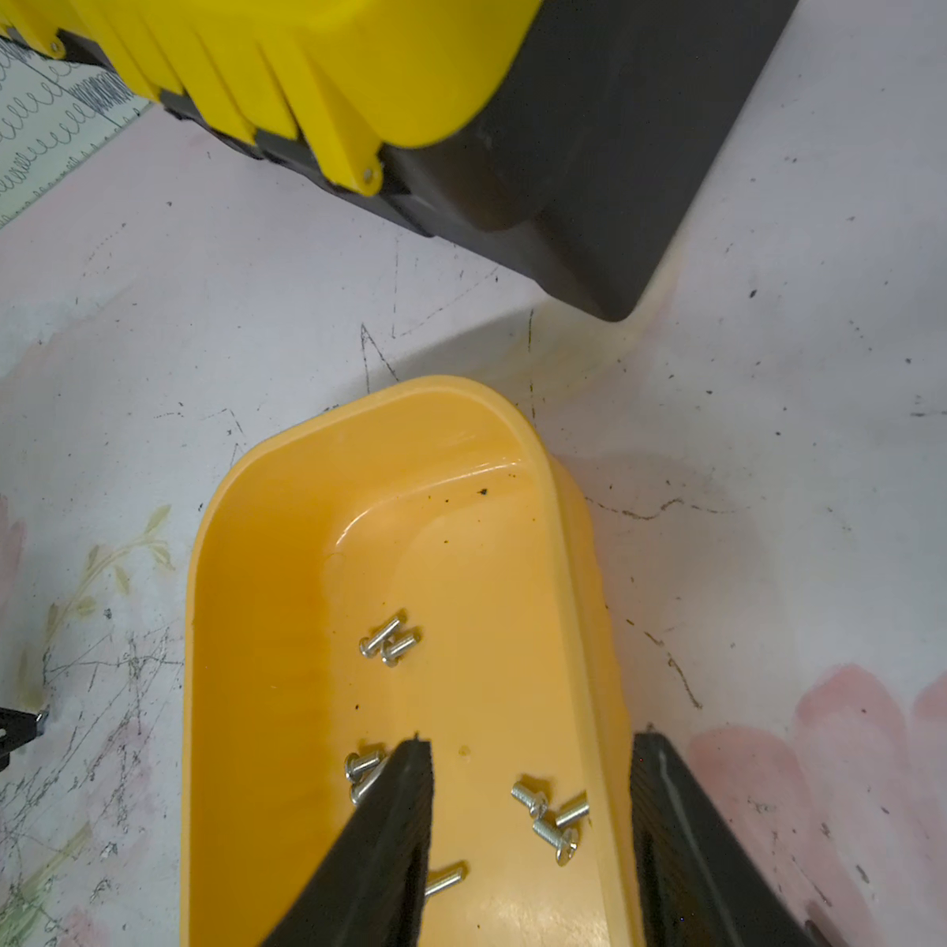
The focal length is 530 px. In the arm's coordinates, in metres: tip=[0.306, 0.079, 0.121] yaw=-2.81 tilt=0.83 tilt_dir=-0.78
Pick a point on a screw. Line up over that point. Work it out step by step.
Screw: pixel (561, 836)
Where the gripper would land: (601, 724)
Error right in the image ≈ -0.037 m
Error up in the image ≈ -0.046 m
Image right, in the arm's axes = (cos(yaw), sin(yaw)) = (cos(-2.81), sin(-2.81)) = (-0.946, -0.326)
Image up, in the arm's axes = (-sin(yaw), cos(yaw)) = (0.326, -0.946)
Move = error right · image right + error up · image up = -0.037 · (-0.946, -0.326) + (-0.046) · (0.326, -0.946) = (0.020, 0.056) m
Target = tip + move = (0.306, 0.079) + (0.020, 0.056) = (0.326, 0.135) m
Distance to move = √(0.020² + 0.056²) = 0.059 m
Lined up before the move (within 0.02 m)? 0.059 ≥ 0.02, so no
